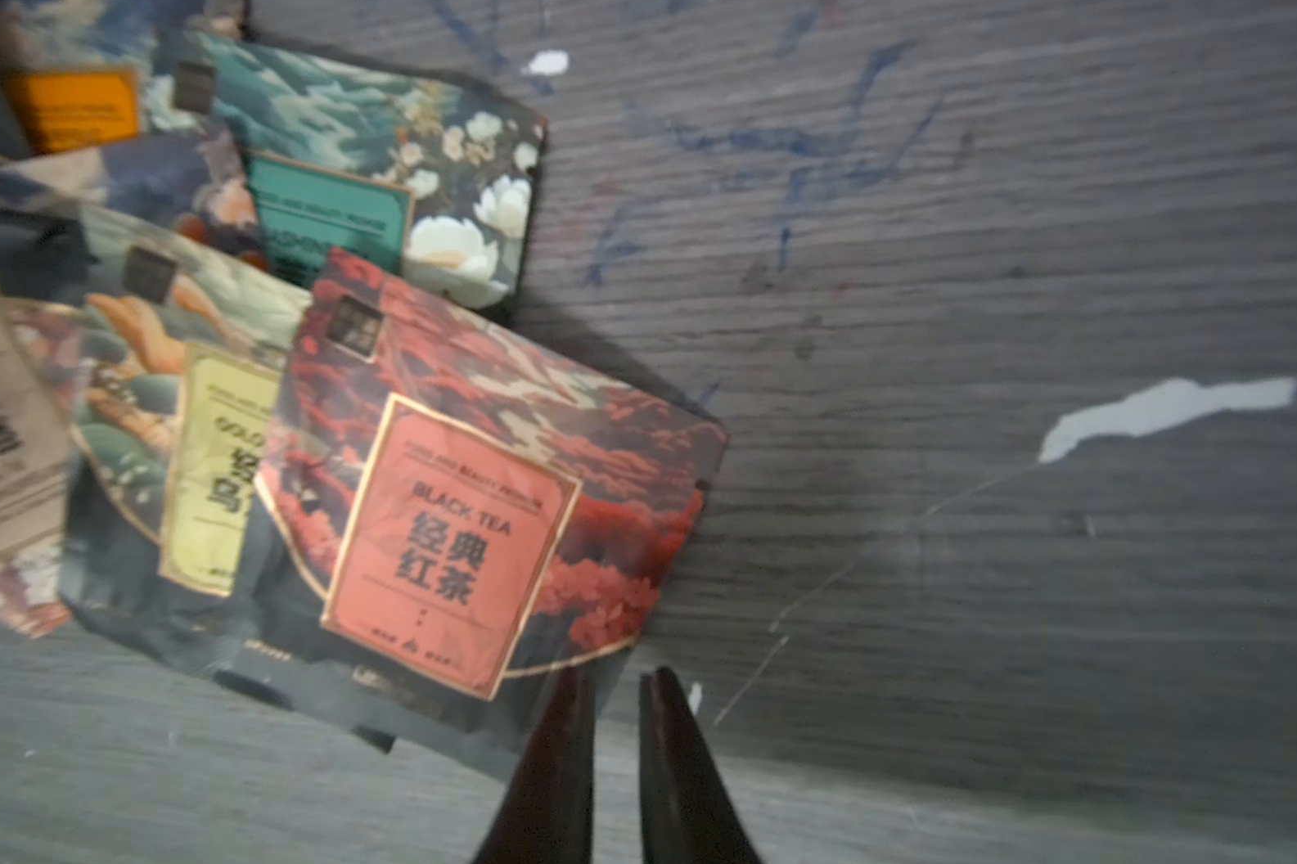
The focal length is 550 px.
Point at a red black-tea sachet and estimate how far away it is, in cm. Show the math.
Pixel: (463, 515)
Edges: (354, 729), (533, 343)
Span in pixels = √((533 - 354)² + (729 - 343)²) = 425 px
Physical span ≈ 7.5 cm
Depth = focal length × physical span / span in pixels = 550 × 7.5 / 425 = 9.7 cm
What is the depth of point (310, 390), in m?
0.093
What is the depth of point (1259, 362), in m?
0.079
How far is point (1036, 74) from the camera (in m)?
0.080
